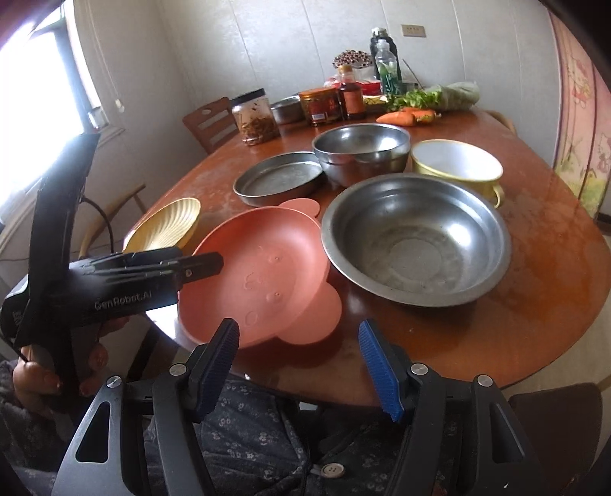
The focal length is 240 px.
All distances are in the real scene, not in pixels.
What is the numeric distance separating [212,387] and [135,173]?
1295mm

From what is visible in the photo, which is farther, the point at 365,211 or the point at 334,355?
the point at 365,211

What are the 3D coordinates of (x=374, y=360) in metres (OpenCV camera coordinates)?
(0.031, 0.042, 0.089)

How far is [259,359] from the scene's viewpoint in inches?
6.26

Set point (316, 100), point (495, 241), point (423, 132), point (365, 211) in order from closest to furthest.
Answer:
point (495, 241), point (365, 211), point (423, 132), point (316, 100)

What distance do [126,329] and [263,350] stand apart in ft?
3.991

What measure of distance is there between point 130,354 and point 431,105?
1.610 m

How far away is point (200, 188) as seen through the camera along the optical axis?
42.3 cm

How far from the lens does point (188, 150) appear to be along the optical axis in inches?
49.83

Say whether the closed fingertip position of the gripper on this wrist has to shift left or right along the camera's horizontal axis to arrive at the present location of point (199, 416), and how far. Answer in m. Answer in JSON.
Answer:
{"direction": "left", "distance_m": 0.034}

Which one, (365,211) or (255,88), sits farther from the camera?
(255,88)

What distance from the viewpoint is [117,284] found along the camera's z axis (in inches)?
3.75

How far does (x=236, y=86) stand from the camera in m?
1.122

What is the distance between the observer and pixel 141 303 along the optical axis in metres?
0.107

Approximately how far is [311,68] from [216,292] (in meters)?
1.332

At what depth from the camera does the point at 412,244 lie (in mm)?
194

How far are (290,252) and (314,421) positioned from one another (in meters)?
0.222

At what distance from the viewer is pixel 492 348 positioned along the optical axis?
114 mm

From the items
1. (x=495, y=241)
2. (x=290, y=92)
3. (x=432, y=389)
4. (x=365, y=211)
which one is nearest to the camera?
(x=432, y=389)

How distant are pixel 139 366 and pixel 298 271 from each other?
130.5 cm

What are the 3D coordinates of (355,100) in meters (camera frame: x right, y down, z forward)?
(0.131, -0.391, 0.468)

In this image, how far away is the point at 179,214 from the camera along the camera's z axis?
1.106ft

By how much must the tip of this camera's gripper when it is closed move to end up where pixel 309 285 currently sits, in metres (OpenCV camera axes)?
(0.005, -0.018, 0.043)

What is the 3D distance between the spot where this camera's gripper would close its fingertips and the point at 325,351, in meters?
0.038

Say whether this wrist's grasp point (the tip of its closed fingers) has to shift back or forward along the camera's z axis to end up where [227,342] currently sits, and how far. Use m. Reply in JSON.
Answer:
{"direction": "back", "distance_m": 0.035}

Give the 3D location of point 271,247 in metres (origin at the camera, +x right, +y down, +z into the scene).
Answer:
(-0.029, -0.013, 0.230)

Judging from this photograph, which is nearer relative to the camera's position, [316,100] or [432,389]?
[432,389]
